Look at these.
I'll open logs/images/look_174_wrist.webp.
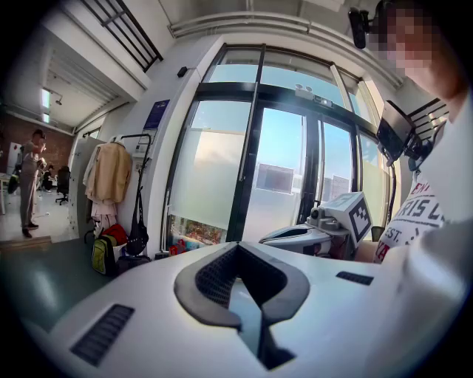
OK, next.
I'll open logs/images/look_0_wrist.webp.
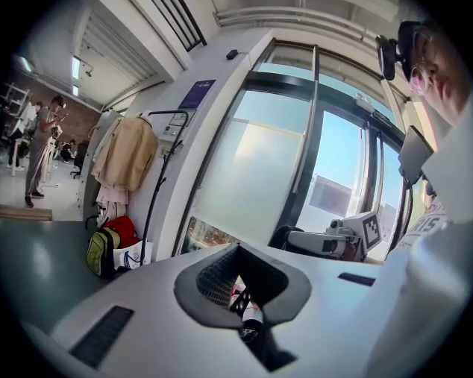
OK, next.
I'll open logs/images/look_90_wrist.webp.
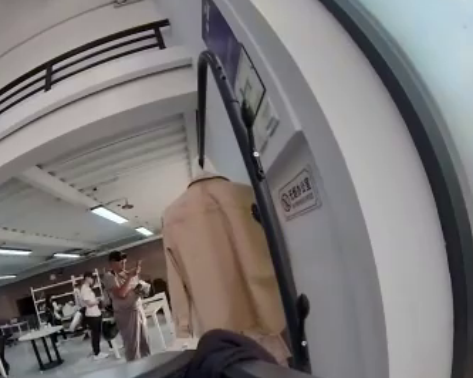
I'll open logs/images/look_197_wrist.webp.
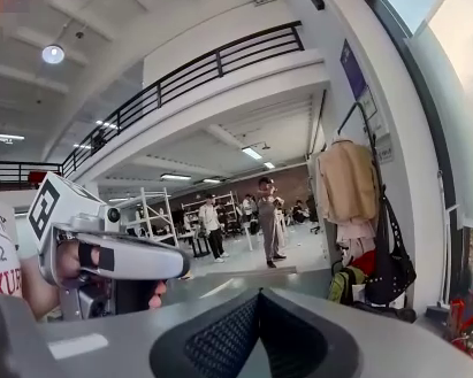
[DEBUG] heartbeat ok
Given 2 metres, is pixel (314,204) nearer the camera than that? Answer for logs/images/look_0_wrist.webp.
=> yes
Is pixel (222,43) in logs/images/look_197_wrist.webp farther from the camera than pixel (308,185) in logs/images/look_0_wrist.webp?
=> yes
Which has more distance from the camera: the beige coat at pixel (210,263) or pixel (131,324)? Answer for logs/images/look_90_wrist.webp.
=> pixel (131,324)
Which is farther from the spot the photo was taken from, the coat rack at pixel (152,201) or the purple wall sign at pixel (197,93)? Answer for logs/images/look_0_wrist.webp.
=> purple wall sign
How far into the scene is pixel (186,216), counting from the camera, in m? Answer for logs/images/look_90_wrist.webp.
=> 0.95
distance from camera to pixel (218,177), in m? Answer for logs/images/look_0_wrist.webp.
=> 1.31
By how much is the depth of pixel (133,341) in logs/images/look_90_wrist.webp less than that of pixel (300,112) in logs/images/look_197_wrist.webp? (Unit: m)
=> 1.55
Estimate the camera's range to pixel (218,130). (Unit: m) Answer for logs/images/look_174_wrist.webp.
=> 1.60
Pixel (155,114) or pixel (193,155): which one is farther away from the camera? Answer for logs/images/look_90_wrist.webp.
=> pixel (193,155)
